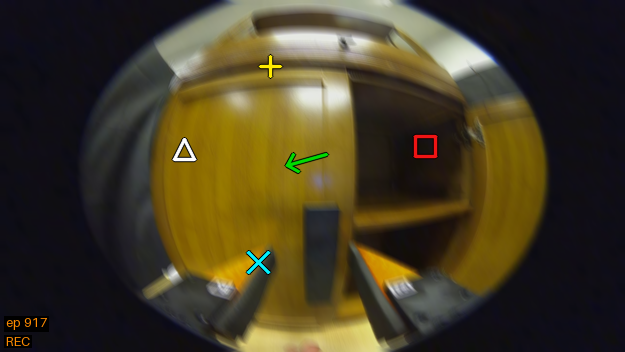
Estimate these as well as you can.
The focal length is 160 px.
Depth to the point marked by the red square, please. Around 0.345 metres.
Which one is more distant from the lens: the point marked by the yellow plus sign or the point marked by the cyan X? The point marked by the yellow plus sign.
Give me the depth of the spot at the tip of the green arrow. Around 0.165 metres.
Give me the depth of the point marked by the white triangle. Around 0.153 metres.
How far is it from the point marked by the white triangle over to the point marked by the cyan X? Around 0.180 metres.
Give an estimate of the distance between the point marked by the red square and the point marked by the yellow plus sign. Around 0.428 metres.
